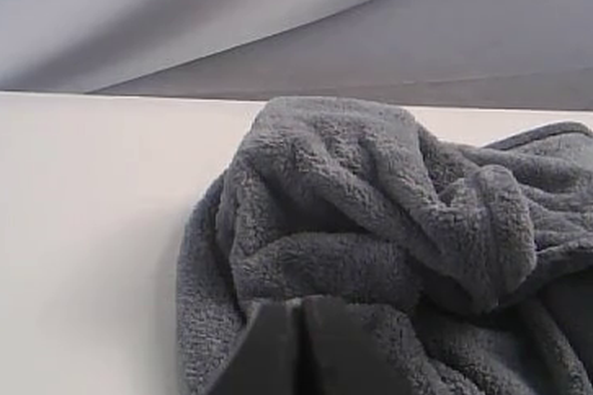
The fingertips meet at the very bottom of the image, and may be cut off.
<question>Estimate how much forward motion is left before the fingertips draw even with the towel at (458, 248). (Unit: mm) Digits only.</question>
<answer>216</answer>
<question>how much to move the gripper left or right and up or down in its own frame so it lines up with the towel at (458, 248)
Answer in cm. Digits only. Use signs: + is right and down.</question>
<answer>7.0, 8.0</answer>
